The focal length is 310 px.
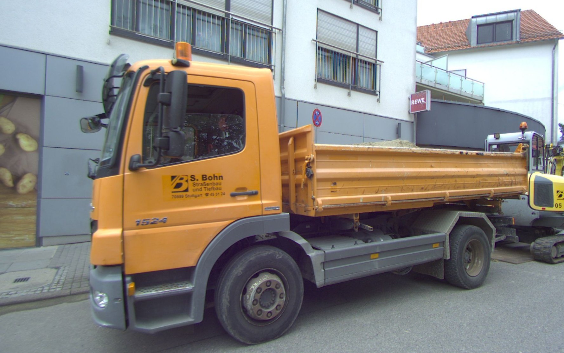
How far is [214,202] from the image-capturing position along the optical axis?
8.95ft

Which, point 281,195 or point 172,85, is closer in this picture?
point 172,85

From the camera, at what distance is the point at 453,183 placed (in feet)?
13.7

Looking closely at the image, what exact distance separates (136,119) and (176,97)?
444 millimetres

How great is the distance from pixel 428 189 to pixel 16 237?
7374 millimetres

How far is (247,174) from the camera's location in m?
2.88

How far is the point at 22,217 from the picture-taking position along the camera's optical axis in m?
6.18

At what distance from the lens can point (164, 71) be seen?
2.37 meters

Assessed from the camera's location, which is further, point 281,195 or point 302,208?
point 281,195

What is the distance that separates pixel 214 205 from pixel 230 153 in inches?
18.2

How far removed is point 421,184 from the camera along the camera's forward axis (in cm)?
387

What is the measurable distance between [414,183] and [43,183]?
672 centimetres

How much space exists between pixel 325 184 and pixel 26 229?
20.5 ft

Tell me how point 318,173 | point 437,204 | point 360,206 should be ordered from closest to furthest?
point 318,173
point 360,206
point 437,204

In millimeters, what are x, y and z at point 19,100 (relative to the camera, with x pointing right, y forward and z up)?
(-5052, 6153, 1409)

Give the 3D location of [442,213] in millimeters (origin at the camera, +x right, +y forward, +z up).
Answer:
(2293, 4377, -500)

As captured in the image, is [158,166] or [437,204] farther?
[437,204]

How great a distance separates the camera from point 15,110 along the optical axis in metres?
6.10

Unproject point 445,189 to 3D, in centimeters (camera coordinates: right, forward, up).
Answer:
(218, 409, -17)

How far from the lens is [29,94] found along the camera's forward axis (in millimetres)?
6128

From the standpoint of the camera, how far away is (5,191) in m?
6.05

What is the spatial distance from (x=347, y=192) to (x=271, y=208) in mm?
917

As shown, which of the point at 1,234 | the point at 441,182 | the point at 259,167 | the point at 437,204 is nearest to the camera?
the point at 259,167
